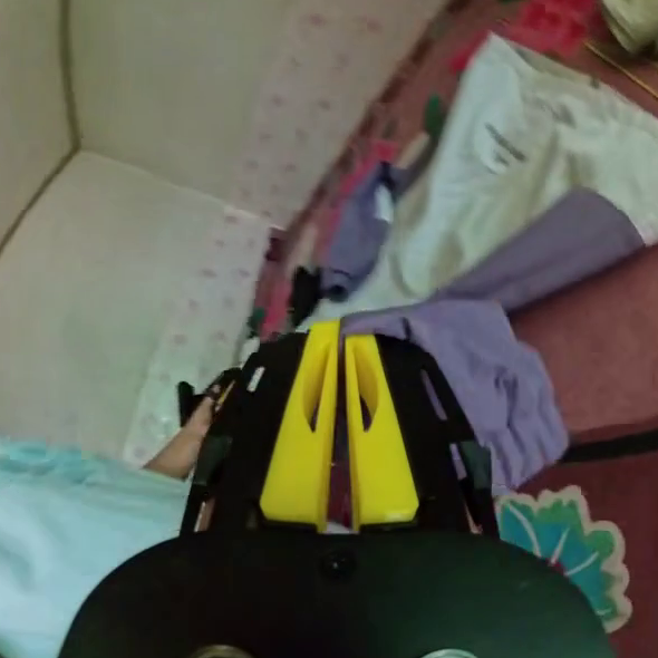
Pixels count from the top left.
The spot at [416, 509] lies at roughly 6.0 cm from the camera.
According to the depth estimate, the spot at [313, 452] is 7.1 cm from the camera.
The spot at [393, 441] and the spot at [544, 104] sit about 39.6 cm from each other.
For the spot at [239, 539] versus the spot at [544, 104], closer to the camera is the spot at [239, 539].
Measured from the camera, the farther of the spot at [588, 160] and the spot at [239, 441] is the spot at [588, 160].
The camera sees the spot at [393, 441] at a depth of 7.4 cm.
